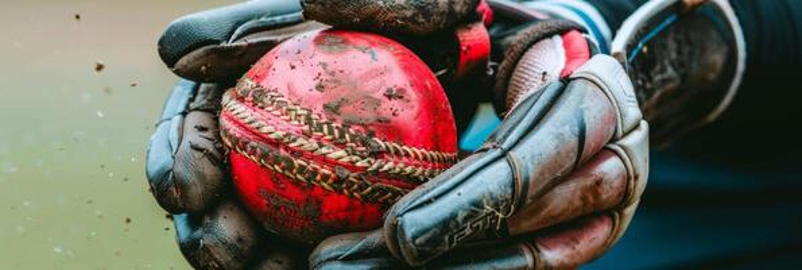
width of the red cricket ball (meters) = 0.072
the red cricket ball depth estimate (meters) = 0.480
